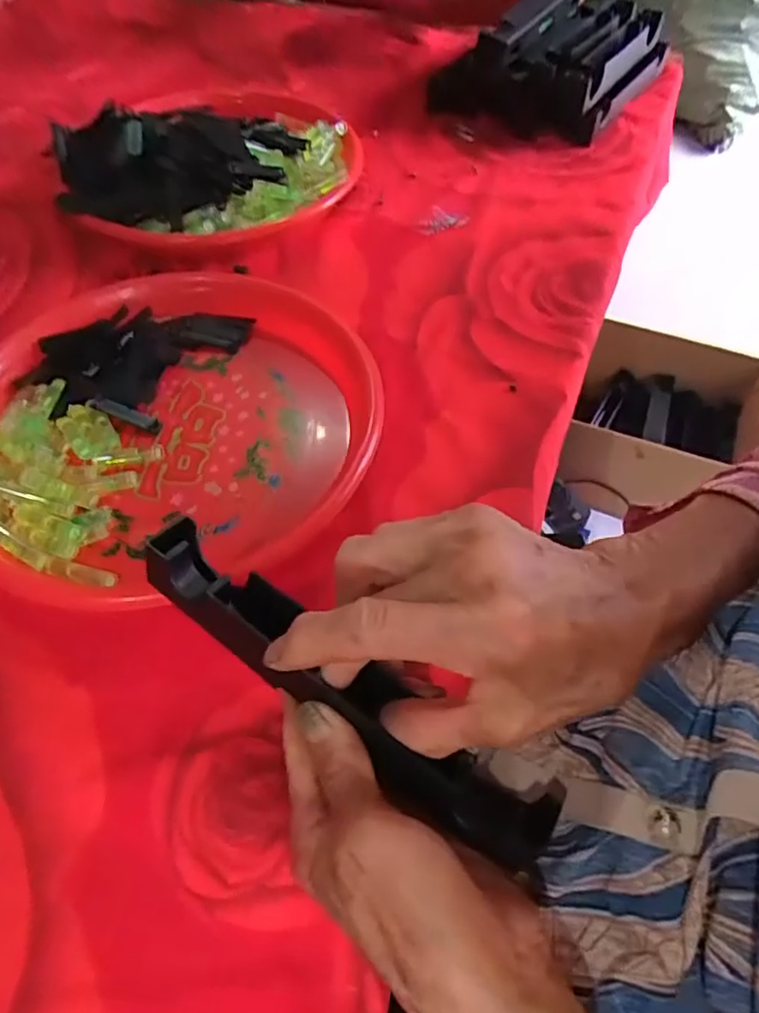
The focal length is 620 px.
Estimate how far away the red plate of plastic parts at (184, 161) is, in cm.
51.6
